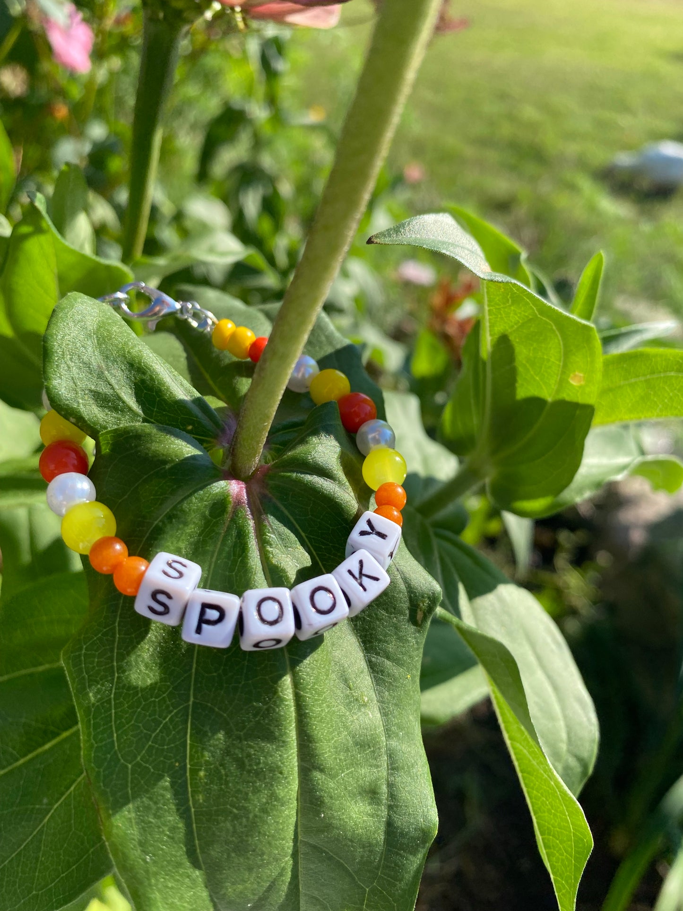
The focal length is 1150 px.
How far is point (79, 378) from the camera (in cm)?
15.5
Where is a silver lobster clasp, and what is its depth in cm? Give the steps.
Position in the image: (148, 312)
Opposite edges: (99, 298), (181, 309)
Span in pixels = √((181 − 99)² + (309 − 298)²) = 83 px
Real span ≈ 1.3 cm
Distance = focal length × real span ÷ span in pixels = 1150 × 1.3 ÷ 83 = 18.0 cm
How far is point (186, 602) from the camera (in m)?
0.147
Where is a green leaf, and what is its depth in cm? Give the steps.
Position in the image: (493, 609)
Opposite edges: (386, 395), (588, 773)
Span in pixels = √((588 − 386)² + (773 − 395)²) = 429 px
Real span ≈ 8.0 cm
Distance = focal length × real span ÷ span in pixels = 1150 × 8.0 ÷ 429 = 21.4 cm
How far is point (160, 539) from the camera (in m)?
0.154
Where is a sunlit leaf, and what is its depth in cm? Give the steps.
Position in the image: (514, 380)
Opposite edges: (443, 213), (552, 498)
Span in pixels = √((552 − 443)² + (498 − 213)²) = 305 px
Real span ≈ 5.3 cm
Distance = focal length × real span ÷ span in pixels = 1150 × 5.3 ÷ 305 = 20.0 cm
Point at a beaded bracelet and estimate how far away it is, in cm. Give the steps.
Position in the image: (181, 574)
Opposite edges: (42, 454), (392, 558)
Span in pixels = √((392 − 42)² + (558 − 454)²) = 365 px
Real span ≈ 4.9 cm
Distance = focal length × real span ÷ span in pixels = 1150 × 4.9 ÷ 365 = 15.4 cm
